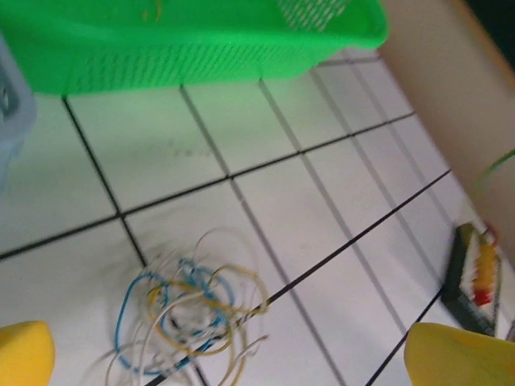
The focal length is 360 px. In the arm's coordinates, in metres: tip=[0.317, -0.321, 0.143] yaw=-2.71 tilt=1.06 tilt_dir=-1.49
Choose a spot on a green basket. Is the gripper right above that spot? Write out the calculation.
Green basket: pixel (76, 40)
Spot straight below the gripper: (98, 371)
Offset right in the image ≈ -0.054 m
Offset up in the image ≈ 0.124 m
Image right, in the arm's axes = (cos(yaw), sin(yaw)) = (cos(-2.71), sin(-2.71)) = (-0.908, -0.418)
Image up, in the arm's axes = (-sin(yaw), cos(yaw)) = (0.418, -0.908)
Move = offset right × image right + offset up × image up = -0.054 × (-0.908, -0.418) + 0.124 × (0.418, -0.908) = (0.101, -0.090) m
Target = tip + move = (0.317, -0.321) + (0.101, -0.090) = (0.418, -0.411) m
Distance to move = √(0.101² + (-0.090)²) = 0.135 m
Lined up (within 0.02 m)? 0.135 ≥ 0.02, so no
